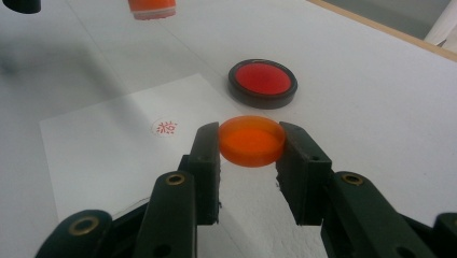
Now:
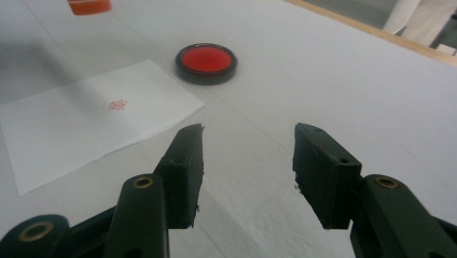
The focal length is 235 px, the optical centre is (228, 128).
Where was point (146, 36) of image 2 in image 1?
[192, 46]
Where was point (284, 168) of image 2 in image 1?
hidden
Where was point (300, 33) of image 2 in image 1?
[358, 51]
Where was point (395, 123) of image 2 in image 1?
out of view
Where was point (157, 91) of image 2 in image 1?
[209, 113]
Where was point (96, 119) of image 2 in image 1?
[143, 144]
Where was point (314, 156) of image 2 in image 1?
on the gripper
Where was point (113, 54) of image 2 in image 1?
[159, 65]
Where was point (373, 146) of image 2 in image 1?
out of view
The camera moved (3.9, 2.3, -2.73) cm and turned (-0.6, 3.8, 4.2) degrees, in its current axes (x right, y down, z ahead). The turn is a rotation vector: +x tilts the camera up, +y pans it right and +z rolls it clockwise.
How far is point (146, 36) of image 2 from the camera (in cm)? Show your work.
Match in image 1: (192, 46)
Lens distortion: small
With the camera's turn undone = (192, 46) rotated by (0.6, -3.8, -4.2) degrees = (170, 46)
Disparity in x = 170 - 146 = 24 px
Pixels from centre = 170 - 228 = -58 px
Depth = (focal length × move right - pixels from centre × move ahead) / disparity = (235 × 3.9 - (-58) × (-2.73)) / 24 = (916.5 - 158.34) / 24 = 758.16 / 24 = 31.6 cm
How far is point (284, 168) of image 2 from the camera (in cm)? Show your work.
Match in image 1: hidden, so can't triangulate
Depth ≈ 18.0 cm
